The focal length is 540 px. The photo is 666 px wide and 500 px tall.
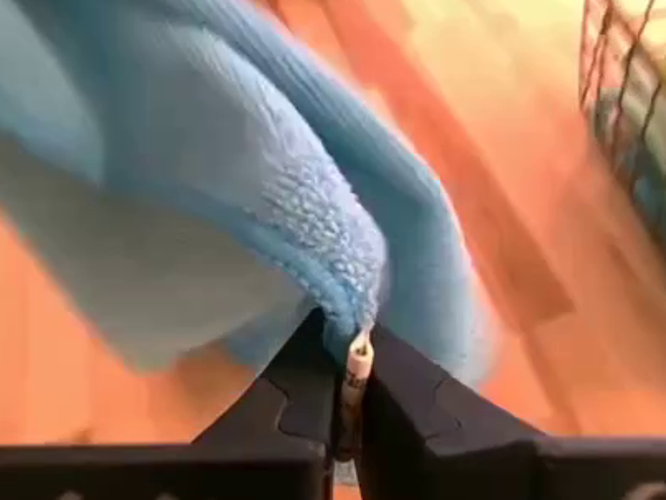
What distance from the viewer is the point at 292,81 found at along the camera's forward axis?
108mm

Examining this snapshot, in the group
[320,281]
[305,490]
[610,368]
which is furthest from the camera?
[610,368]

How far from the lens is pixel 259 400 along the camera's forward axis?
6.7cm

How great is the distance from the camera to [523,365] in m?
0.316

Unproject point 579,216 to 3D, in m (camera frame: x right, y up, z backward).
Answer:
(0.159, 0.022, -0.359)

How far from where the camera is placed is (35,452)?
34 millimetres

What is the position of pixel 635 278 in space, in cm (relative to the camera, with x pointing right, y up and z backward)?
(18.1, -1.7, -33.5)

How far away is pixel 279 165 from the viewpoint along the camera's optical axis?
0.335ft

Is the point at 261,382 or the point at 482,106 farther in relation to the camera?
the point at 482,106

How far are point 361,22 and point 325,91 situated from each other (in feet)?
1.344

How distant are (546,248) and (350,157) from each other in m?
0.273

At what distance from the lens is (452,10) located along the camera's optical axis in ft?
1.549

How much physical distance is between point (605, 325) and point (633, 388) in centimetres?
3.7

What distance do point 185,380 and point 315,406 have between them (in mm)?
287

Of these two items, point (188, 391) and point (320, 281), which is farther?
point (188, 391)

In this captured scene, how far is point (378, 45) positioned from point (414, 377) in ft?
1.423

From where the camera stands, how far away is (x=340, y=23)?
1.581ft

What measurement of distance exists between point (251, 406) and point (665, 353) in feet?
1.035

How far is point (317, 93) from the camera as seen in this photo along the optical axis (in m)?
0.109

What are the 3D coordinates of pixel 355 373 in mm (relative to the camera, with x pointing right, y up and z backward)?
(3, -18, -81)

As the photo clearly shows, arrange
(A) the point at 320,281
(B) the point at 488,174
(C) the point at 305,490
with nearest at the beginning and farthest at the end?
(C) the point at 305,490, (A) the point at 320,281, (B) the point at 488,174

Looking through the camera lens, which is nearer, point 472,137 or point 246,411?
point 246,411

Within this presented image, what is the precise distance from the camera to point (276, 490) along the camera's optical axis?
0.116 feet
